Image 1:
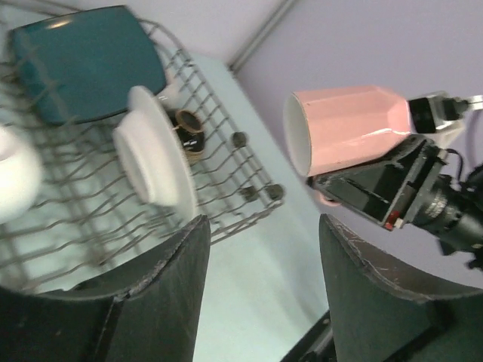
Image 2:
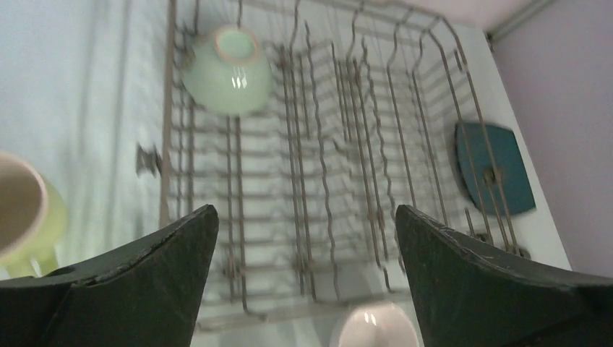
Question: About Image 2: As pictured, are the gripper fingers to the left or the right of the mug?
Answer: Right

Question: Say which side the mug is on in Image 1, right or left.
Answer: Right

